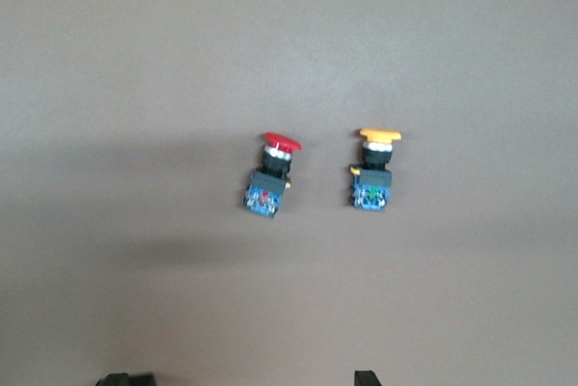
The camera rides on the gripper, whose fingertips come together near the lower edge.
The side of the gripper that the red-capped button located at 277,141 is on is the right.
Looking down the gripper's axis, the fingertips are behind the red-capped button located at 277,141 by 8.4 inches.
